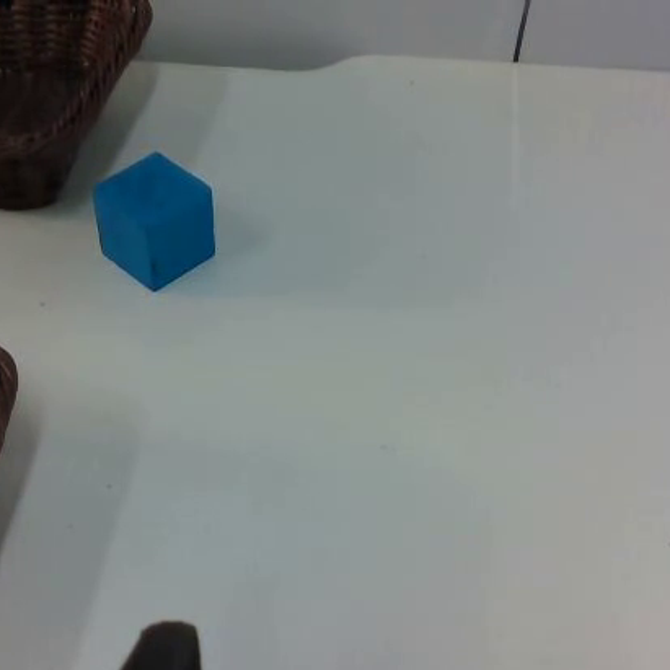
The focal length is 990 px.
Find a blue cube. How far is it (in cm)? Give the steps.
Pixel: (154, 211)
Opposite edges: (125, 169), (187, 269)
Span in pixels = √((187 - 125)² + (269 - 169)²) = 118 px
Real span ≈ 6.5 cm
Depth = focal length × real span / span in pixels = 990 × 6.5 / 118 = 54.5 cm
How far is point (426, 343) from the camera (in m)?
0.54
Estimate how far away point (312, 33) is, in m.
0.73
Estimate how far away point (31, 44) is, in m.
0.69
